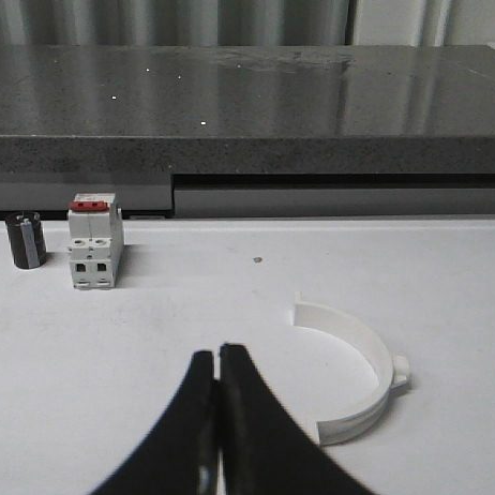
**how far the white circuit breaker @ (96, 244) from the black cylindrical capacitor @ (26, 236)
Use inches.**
3.2 inches

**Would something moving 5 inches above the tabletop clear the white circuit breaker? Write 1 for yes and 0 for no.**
1

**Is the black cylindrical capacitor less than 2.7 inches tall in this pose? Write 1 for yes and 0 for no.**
1

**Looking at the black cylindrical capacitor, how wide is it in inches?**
1.1 inches

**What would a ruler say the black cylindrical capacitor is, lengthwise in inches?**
2.0 inches

